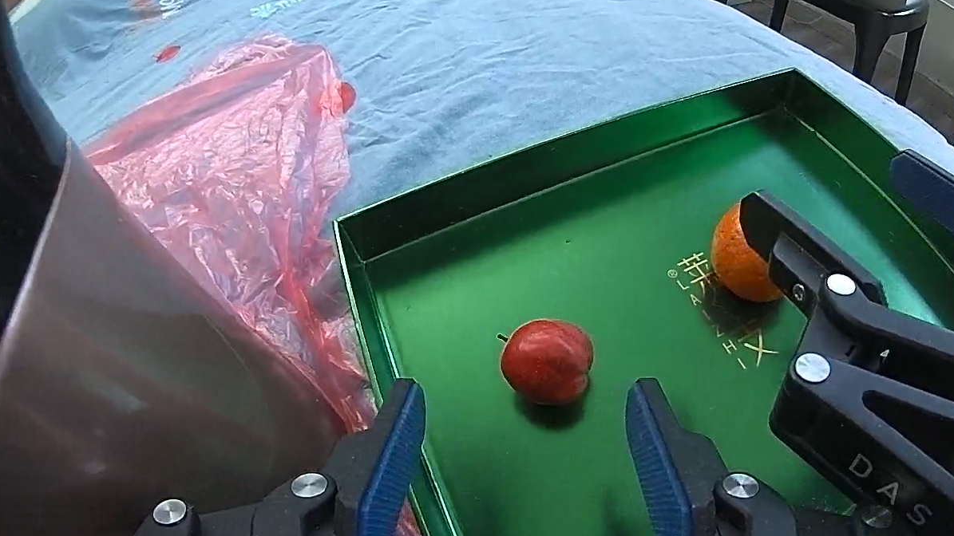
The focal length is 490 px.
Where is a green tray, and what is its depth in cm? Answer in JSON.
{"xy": [437, 301], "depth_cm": 22.4}
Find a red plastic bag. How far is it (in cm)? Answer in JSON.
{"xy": [223, 172], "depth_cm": 28.3}
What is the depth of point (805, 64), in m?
0.33
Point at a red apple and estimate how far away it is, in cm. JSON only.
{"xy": [546, 360], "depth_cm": 17.1}
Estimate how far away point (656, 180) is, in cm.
25.7
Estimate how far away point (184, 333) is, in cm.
9.7
